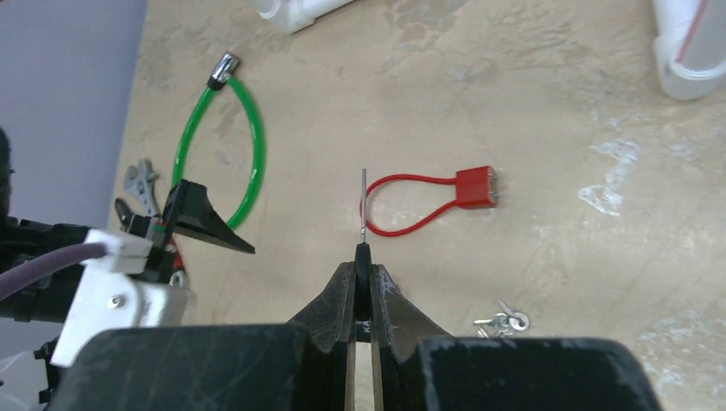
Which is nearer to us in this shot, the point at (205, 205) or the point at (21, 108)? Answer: The point at (205, 205)
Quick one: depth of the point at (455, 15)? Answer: About 14.5 in
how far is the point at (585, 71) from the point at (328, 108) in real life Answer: About 10.3 in
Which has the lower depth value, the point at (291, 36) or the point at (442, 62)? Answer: The point at (442, 62)
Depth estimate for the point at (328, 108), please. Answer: About 17.2 in
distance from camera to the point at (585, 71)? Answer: About 12.0 in
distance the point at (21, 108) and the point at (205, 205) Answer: About 23.8 in
